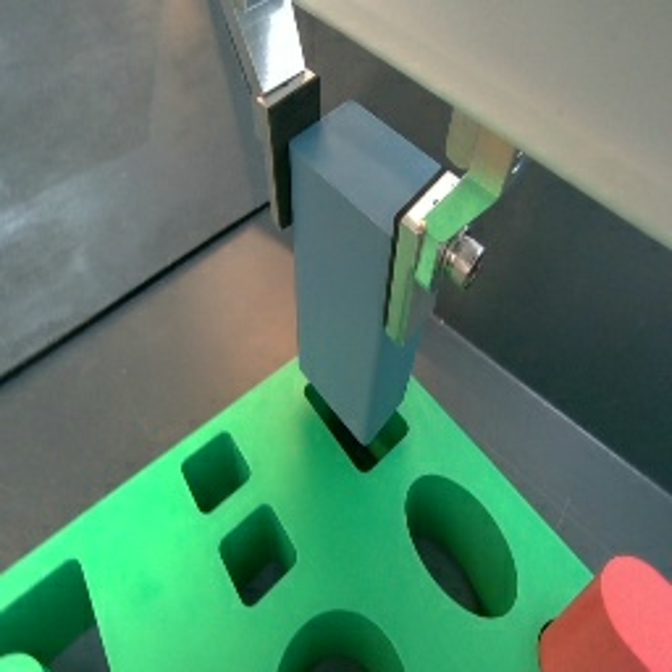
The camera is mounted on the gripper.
Seen from the camera, the spot at pixel (255, 644) lies further off than the spot at pixel (544, 48) by about 4 in.
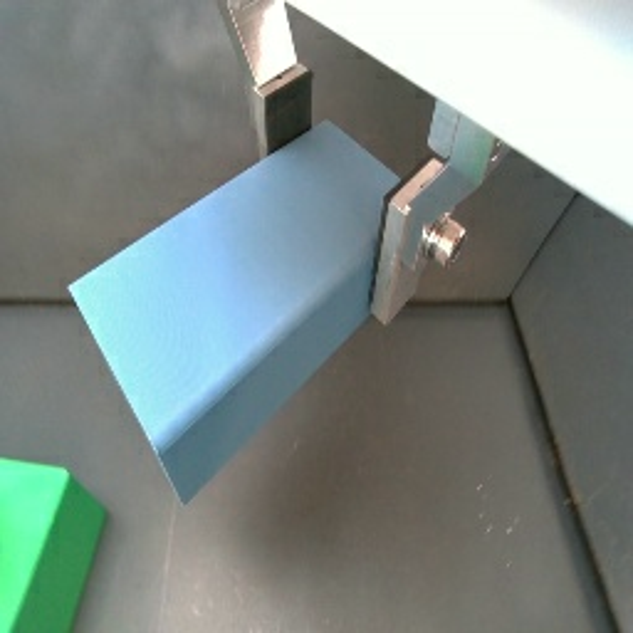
Seen from the camera, the spot at pixel (97, 522) lies further off than the spot at pixel (342, 275) by about 4 in.
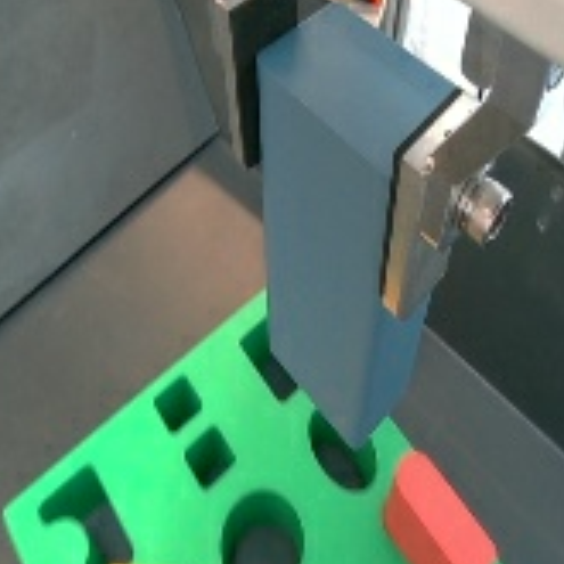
Seen from the camera, the spot at pixel (35, 135) lies further off than the spot at pixel (367, 340) by about 13 in.
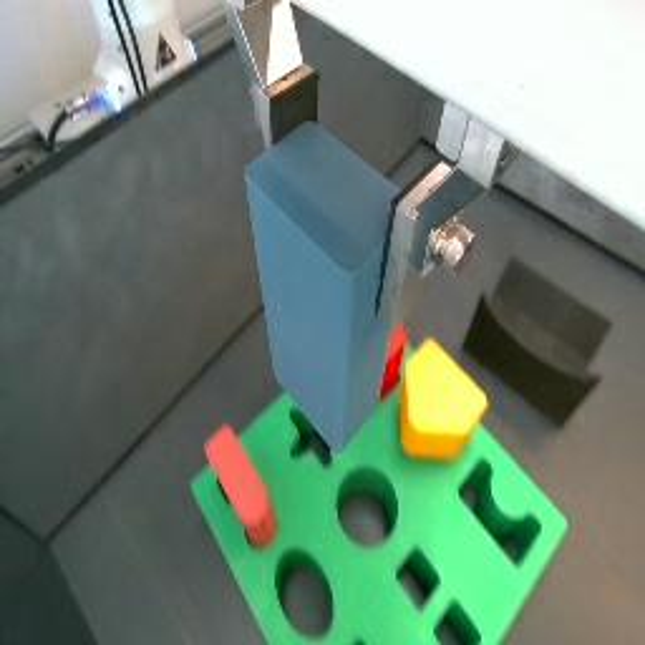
Seen from the camera, the spot at pixel (202, 389) lies further off than the spot at pixel (376, 258) by about 13 in.
